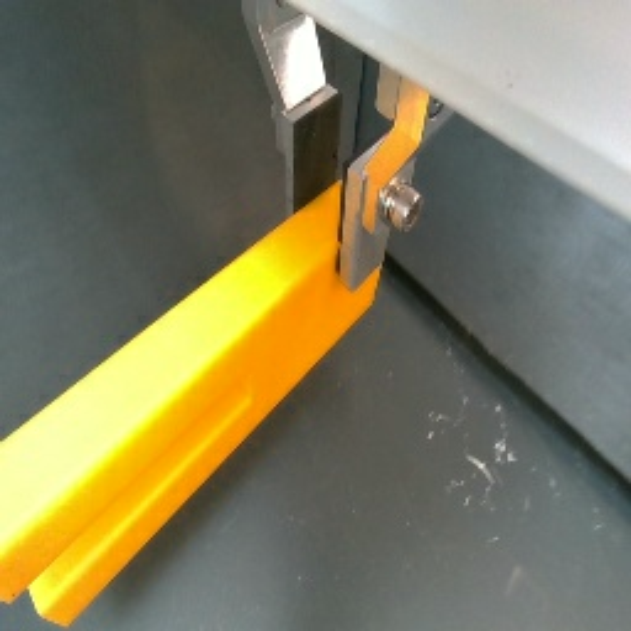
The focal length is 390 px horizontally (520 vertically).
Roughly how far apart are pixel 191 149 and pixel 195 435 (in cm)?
11.4

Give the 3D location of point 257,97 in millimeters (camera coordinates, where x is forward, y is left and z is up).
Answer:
(217, 29, 94)

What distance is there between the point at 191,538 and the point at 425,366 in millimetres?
135

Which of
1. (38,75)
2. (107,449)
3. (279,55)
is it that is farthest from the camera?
(38,75)

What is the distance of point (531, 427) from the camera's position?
7.78 inches

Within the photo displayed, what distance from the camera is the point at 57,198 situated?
17.0 centimetres

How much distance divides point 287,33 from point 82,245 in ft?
0.383

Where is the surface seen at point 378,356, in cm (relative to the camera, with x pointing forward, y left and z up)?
(21.5, -3.9, -1.6)

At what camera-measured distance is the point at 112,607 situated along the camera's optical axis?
15.2cm

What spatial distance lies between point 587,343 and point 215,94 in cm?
21.0

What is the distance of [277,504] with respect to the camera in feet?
0.572

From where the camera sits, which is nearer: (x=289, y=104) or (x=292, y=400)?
(x=289, y=104)

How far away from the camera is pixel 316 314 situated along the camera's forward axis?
162 millimetres

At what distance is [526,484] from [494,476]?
0.050ft

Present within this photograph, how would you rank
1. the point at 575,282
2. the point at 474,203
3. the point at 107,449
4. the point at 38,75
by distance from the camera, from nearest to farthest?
the point at 107,449 < the point at 38,75 < the point at 575,282 < the point at 474,203

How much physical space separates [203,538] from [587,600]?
0.536 feet

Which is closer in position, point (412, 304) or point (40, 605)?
point (40, 605)

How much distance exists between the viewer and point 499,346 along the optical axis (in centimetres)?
20.3

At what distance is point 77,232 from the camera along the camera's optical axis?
6.86 inches

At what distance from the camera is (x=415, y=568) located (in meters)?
0.163

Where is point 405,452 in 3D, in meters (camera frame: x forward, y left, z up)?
(0.188, -0.048, -0.049)

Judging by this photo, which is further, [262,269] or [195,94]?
[195,94]

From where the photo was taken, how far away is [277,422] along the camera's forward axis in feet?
0.635
